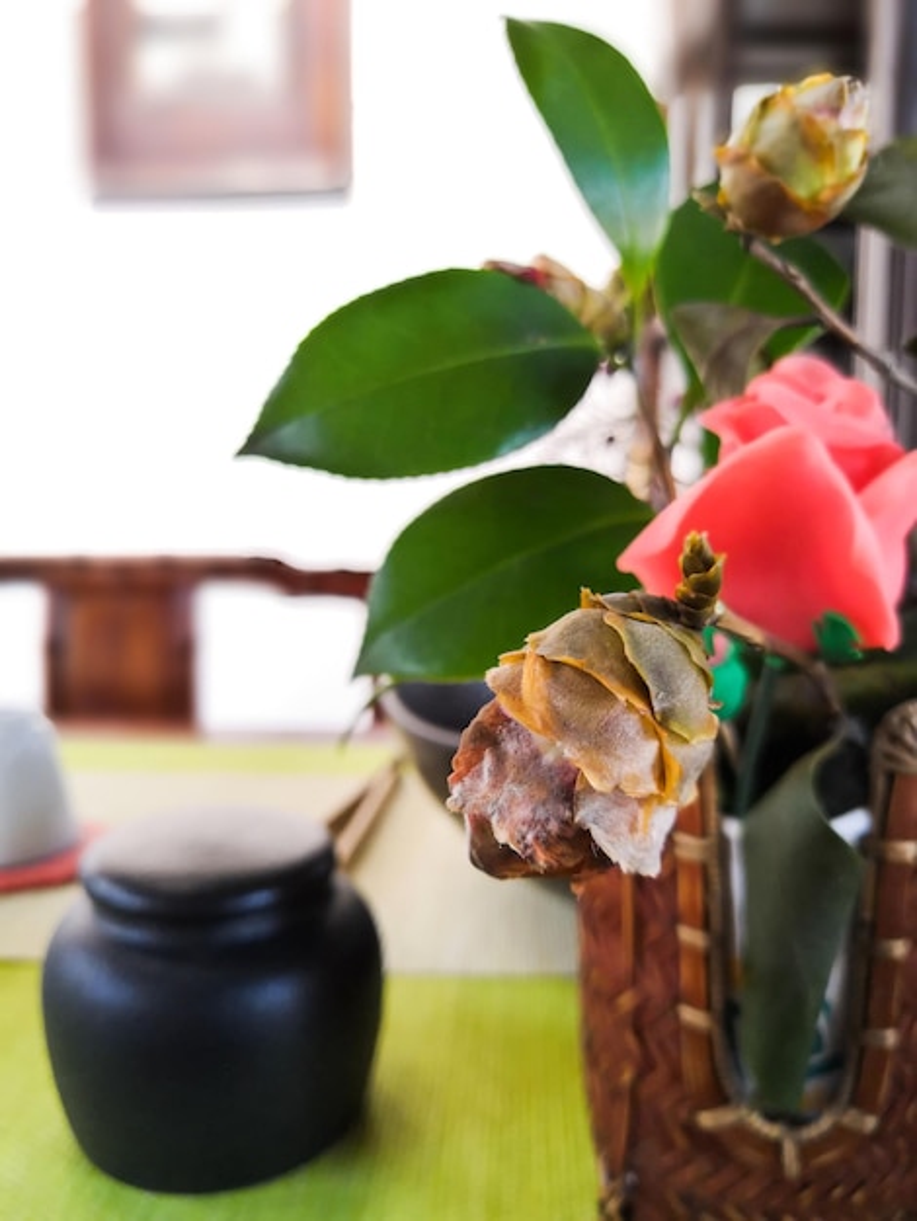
The physical width of the black ceramic jar comes out to 9 centimeters.
The physical width of the brown dried bloom seen at <590, 740> comes out to 4 centimeters.
The pink rose seen at <812, 412> has a depth from the camera of 35 centimeters.
The maximum extent of the yellow flower bud seen at <797, 158> is roughly 4 centimeters.
